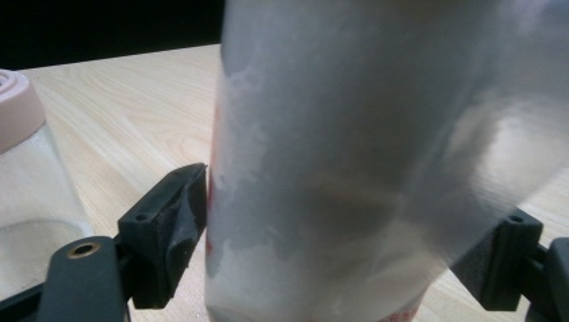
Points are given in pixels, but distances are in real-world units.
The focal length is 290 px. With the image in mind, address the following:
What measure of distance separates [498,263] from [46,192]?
0.526 feet

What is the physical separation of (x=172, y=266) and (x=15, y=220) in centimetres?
8.9

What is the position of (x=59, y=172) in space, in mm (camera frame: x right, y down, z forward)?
(-101, 5, 131)

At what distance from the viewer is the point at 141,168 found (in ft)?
0.77

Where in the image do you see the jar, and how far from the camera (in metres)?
(26,201), 0.115 metres

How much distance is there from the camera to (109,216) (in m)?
0.18

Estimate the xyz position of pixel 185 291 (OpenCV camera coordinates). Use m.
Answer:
(-0.048, 0.064, 0.142)

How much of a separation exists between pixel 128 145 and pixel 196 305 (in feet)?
0.60

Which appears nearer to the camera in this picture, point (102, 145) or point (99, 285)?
point (99, 285)

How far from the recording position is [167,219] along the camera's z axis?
0.227 ft

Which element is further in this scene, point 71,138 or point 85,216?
point 71,138

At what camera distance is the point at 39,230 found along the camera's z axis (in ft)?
0.40

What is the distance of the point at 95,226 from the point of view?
17.8 centimetres

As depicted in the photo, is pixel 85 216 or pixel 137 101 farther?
pixel 137 101

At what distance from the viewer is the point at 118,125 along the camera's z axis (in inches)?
11.80

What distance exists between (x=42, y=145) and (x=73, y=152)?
15.9cm

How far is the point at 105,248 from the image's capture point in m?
0.06

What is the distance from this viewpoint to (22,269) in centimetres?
12.0

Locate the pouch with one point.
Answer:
(349, 154)
